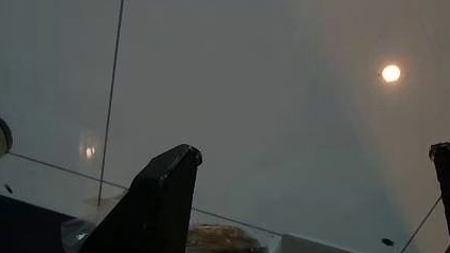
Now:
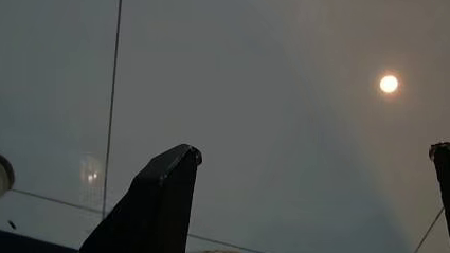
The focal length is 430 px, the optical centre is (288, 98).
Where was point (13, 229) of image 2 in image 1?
[9, 193]
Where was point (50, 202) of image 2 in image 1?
[48, 168]
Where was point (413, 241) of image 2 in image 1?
[412, 224]
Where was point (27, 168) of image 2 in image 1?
[25, 132]
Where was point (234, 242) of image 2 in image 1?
[232, 217]
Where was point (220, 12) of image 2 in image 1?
out of view
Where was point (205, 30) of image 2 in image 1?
out of view
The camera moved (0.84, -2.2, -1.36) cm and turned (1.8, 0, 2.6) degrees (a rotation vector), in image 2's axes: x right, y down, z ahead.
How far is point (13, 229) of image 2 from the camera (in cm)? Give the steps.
Match in image 1: (9, 193)
Lens distortion: small
Corrected for the turn = (9, 193) rotated by (-1.8, 0, -2.6) degrees = (12, 220)
Parallax in y = 220 - 229 = -9 px, too small to triangulate
Depth by eye: about 87.9 cm
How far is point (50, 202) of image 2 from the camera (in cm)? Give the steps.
Match in image 1: (48, 168)
Lens distortion: small
Corrected for the turn = (48, 168) rotated by (-1.8, 0, -2.6) degrees = (50, 193)
Parallax in y = 193 - 202 = -9 px, too small to triangulate
Depth by eye: about 83.5 cm
